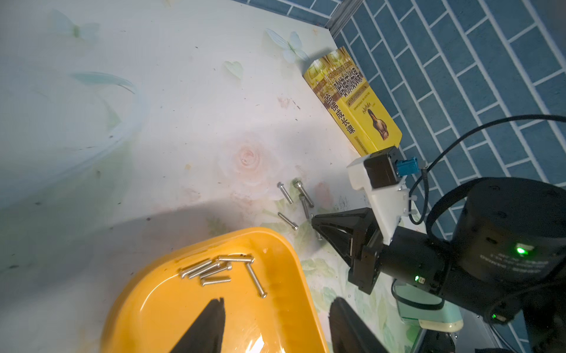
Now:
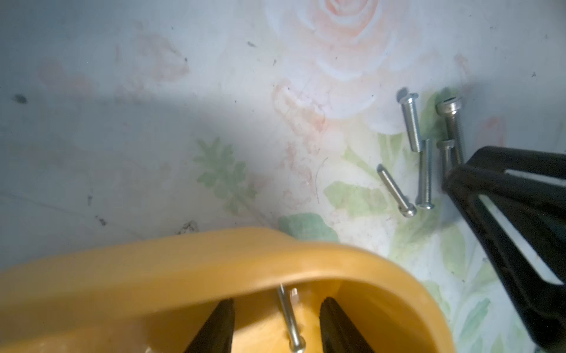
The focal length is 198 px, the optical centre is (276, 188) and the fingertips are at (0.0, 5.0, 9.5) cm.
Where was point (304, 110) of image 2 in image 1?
[243, 199]
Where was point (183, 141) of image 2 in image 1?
[201, 220]
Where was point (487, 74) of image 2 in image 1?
[310, 168]
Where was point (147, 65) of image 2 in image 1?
[186, 198]
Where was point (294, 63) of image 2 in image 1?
[235, 185]
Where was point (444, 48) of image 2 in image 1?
[289, 164]
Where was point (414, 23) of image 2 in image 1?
[275, 160]
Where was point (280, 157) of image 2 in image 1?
[238, 218]
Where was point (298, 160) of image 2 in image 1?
[245, 218]
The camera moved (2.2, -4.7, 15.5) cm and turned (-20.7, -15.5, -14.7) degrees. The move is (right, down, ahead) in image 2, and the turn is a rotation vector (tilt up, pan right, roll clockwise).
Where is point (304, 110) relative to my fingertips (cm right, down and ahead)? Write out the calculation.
In image 1: (243, 199)
Lens distortion: small, but non-square pixels can throw off triangulation
Estimated depth ≈ 10.0 cm
Right of the camera ≈ 1.4 cm
Down from the camera ≈ -3.7 cm
From the fingertips = (right, down, depth) - fingertips = (1.4, -3.7, 10.0) - (0.0, 5.0, 9.5) = (1.4, -8.7, 0.5) cm
Between the fingers? no
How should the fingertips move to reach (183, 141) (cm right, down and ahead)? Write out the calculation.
In image 1: (201, 220)
Lens distortion: small
Without the rotation = (201, 220) rotated by (20.7, 15.5, 14.7) degrees = (261, 136)
Shift in x = 261 - 183 = 78 px
Pixels from centre = 261 - 276 = -15 px
Depth = (focal length * move right - pixels from centre * move ahead) / shift = (198 * 2.2 - (-15) * 15.5) / 78 = (435.6 - (-232.5)) / 78 = 668.1 / 78 = 8.6 cm
Right of the camera = (x - centre x) * depth / focal length = (183 - 276) * 8.6 / 198 = -4.0 cm
Down from the camera = (y - centre y) * depth / focal length = (141 - 188) * 8.6 / 198 = -2.0 cm
From the fingertips = (right, down, depth) - fingertips = (-4.0, -2.0, 8.6) - (0.0, 5.0, 9.5) = (-4.0, -7.0, -0.9) cm
Between the fingers? no
